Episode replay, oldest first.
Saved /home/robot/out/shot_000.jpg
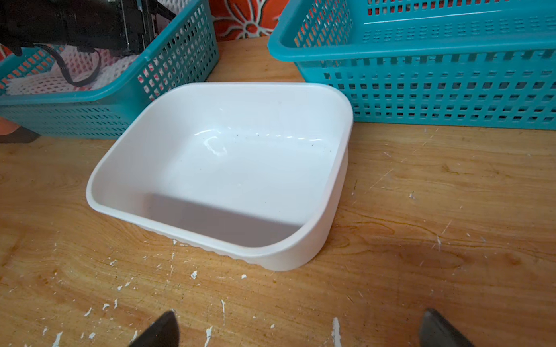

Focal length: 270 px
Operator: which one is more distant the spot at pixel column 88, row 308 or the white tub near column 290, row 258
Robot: The spot at pixel column 88, row 308.
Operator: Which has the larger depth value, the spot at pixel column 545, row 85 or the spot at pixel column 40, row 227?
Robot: The spot at pixel column 40, row 227.
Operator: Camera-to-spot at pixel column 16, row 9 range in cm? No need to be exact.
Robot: About 28 centimeters.
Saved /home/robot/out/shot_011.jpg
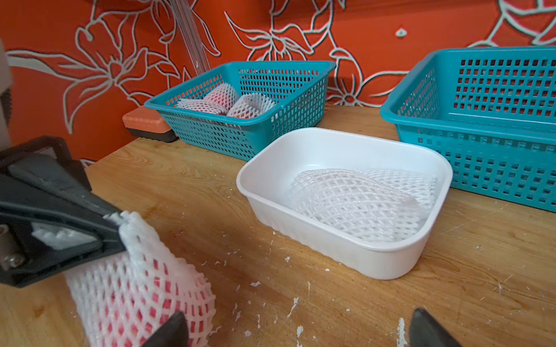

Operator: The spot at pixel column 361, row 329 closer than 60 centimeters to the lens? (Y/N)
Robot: Y.
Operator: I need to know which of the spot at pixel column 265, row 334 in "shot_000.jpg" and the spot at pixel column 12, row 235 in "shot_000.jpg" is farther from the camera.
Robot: The spot at pixel column 12, row 235 in "shot_000.jpg".
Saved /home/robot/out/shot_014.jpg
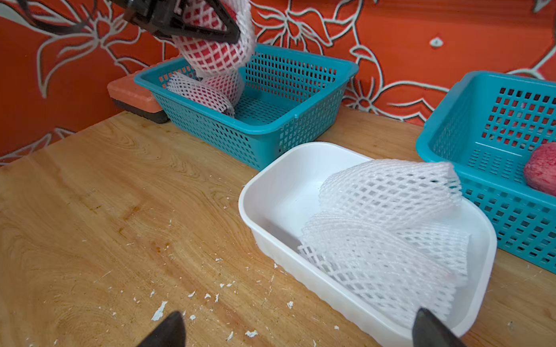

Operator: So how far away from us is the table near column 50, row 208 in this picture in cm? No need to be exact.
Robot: About 44 centimeters.
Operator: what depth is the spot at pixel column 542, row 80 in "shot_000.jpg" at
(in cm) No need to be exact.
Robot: About 18 centimeters.
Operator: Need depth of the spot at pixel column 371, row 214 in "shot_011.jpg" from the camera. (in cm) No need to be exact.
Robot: About 25 centimeters.
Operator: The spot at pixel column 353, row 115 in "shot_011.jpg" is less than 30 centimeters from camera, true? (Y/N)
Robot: N.
